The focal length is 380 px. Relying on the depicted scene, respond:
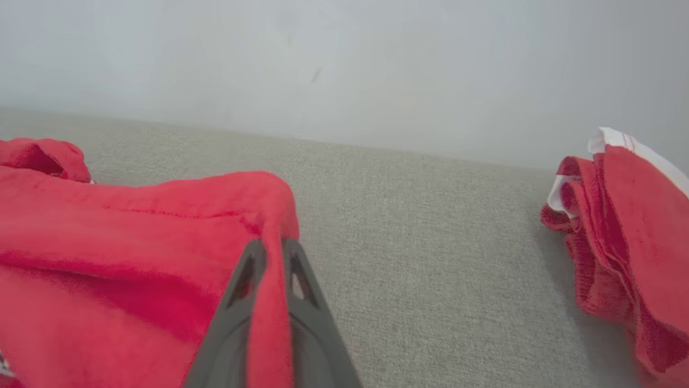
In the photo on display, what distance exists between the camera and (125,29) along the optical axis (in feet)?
1.412

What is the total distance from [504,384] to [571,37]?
1.140ft

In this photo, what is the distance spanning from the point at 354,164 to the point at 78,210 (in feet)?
0.633

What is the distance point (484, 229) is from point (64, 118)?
1.155ft

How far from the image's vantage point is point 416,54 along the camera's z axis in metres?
0.416

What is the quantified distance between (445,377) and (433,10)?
34.2 cm

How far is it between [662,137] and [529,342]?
14.33 inches

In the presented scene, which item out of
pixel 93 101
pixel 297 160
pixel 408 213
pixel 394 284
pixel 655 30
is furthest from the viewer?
pixel 93 101

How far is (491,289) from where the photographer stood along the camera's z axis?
0.207 m

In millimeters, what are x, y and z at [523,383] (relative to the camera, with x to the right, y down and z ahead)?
(78, 82, 167)

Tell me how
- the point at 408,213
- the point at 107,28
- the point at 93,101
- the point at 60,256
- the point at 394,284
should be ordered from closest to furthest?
the point at 60,256
the point at 394,284
the point at 408,213
the point at 107,28
the point at 93,101

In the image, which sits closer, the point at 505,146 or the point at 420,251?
the point at 420,251

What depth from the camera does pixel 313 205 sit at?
0.810 feet

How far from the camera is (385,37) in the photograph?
41.0 centimetres

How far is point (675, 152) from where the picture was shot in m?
0.437

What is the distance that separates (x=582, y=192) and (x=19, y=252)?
0.266 m

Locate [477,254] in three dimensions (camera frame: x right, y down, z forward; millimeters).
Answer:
(76, 35, 228)

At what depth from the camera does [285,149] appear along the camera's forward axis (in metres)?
0.306

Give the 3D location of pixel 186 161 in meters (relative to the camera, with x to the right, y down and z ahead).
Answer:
(-0.117, -0.025, 0.273)

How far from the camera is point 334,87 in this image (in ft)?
1.462

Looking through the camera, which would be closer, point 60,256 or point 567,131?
point 60,256

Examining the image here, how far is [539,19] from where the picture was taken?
0.387 metres

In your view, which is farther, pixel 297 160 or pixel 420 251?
pixel 297 160
